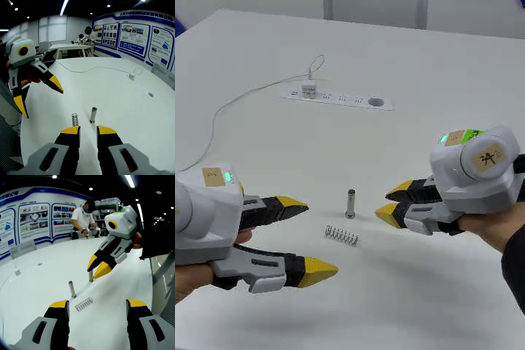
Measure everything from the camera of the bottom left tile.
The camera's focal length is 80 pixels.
Report the depth difference of the point at (119, 205) with respect to the point at (98, 271).
=> 165.7 cm
How much distance separates the camera from the point at (105, 283)?
=> 27.4 cm
Determine whether the point at (94, 282) is positioned at a distance of less than 60 cm from the camera. Return a boolean.
=> true
Calculate the distance from the point at (144, 296) to the point at (119, 205).
=> 266.9 cm
